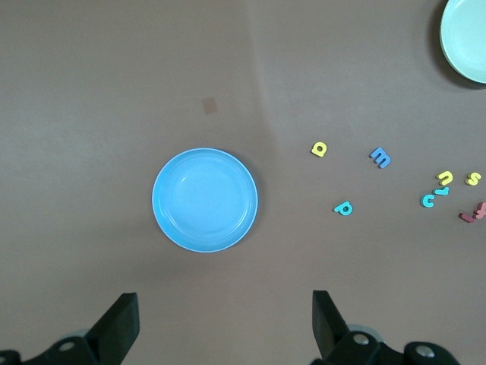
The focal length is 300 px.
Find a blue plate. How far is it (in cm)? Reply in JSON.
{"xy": [205, 197], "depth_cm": 56.8}
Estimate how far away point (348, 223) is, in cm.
57.6
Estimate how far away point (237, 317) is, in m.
0.598
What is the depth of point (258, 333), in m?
0.601
